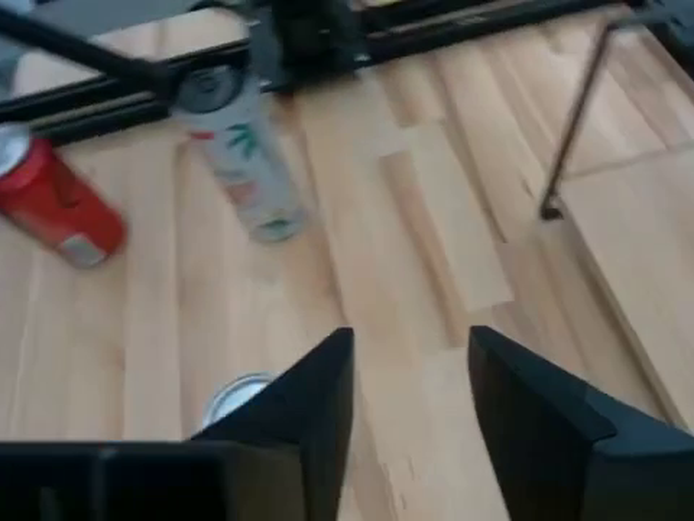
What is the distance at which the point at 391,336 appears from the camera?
1.206 ft

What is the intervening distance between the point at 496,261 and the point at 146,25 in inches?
21.73

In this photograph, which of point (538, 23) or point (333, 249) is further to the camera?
point (538, 23)

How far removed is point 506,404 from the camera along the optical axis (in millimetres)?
81

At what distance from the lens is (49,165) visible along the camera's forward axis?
1.228 ft

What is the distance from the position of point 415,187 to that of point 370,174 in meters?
0.046

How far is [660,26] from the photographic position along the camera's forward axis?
1.556 feet

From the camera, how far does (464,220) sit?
1.340 ft

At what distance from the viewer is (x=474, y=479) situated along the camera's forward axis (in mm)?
309

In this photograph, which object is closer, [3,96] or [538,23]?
[538,23]

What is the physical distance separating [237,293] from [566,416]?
0.368 m

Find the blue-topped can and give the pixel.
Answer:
(239, 401)

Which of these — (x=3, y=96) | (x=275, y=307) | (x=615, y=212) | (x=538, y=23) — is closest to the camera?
(x=615, y=212)

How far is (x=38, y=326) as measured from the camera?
425 millimetres

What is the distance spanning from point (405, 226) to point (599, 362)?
19.0 centimetres

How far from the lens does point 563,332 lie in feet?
1.140

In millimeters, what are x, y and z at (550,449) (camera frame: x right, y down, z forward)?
(30, 27, 66)

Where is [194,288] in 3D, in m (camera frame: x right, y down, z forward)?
(-0.133, 0.025, 0.417)
